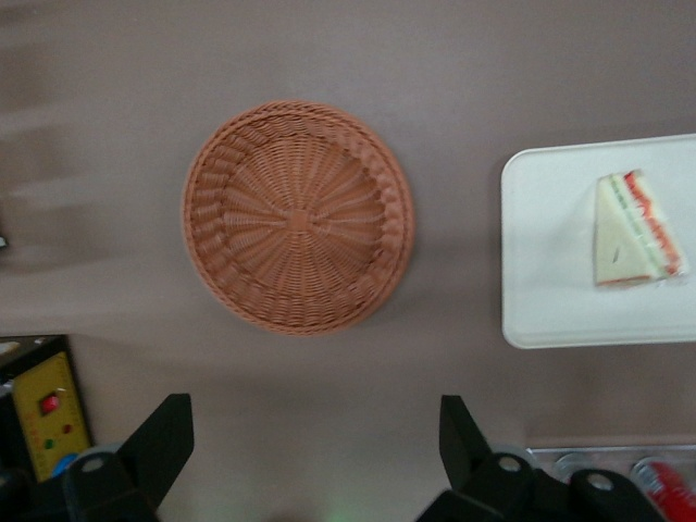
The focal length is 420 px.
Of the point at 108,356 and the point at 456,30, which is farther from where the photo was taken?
the point at 108,356

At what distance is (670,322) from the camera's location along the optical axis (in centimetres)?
56.0

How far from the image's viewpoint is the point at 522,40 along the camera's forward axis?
1.636ft

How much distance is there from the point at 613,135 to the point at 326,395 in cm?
52.0

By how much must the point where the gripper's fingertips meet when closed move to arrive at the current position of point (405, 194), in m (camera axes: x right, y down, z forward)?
(0.076, -0.138, 0.334)

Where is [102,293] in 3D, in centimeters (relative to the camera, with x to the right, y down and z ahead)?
(-37.5, 4.0, 63.4)

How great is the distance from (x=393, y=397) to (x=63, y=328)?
52.2 cm

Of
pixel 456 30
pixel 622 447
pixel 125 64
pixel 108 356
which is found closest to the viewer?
pixel 456 30

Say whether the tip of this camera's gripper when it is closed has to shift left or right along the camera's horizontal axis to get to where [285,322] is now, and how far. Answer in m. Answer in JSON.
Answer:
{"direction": "left", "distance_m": 0.076}

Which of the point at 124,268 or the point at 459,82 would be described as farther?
the point at 124,268

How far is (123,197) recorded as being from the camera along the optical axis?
59.4cm

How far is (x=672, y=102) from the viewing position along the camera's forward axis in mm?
499

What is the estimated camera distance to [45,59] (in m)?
0.56

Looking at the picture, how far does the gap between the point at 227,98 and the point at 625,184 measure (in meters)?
0.52

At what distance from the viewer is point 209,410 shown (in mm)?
665

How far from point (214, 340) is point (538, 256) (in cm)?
47.7

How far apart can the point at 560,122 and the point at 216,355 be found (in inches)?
22.47

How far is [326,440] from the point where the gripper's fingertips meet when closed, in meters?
0.54

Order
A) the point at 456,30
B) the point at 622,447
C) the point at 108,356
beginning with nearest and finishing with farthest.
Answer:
the point at 456,30 < the point at 622,447 < the point at 108,356

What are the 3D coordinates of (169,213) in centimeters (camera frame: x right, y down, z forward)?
(-25.7, -7.5, 59.3)

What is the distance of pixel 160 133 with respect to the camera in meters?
0.57

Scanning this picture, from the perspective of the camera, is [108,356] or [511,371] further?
[108,356]

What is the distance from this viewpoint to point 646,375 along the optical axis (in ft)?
1.91

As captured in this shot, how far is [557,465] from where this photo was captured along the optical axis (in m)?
0.62

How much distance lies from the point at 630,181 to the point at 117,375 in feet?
2.57

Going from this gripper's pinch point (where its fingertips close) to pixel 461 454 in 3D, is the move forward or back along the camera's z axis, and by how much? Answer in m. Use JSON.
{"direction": "back", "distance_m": 0.047}

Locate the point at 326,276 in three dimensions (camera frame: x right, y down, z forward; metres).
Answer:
(-0.033, 0.014, 0.578)
